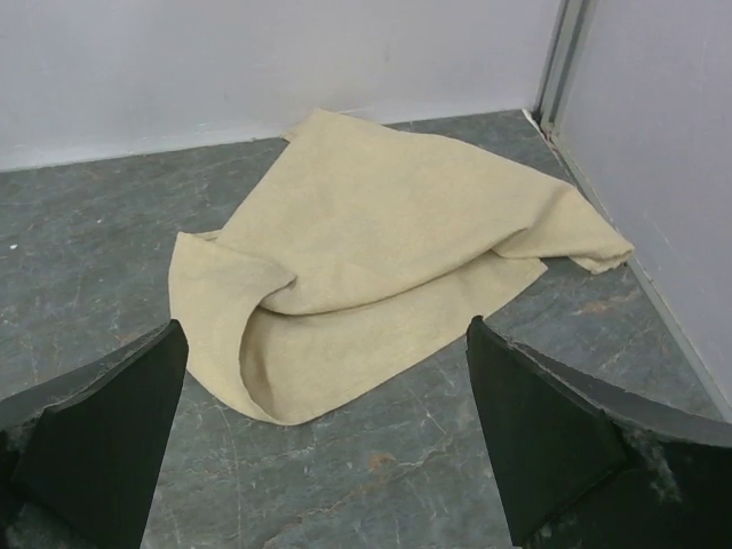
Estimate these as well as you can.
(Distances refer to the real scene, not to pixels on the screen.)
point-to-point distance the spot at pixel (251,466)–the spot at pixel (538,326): 0.270 m
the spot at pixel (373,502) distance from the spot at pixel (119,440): 0.291 m
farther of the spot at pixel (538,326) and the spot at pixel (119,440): The spot at pixel (538,326)
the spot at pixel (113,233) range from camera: 0.542 m
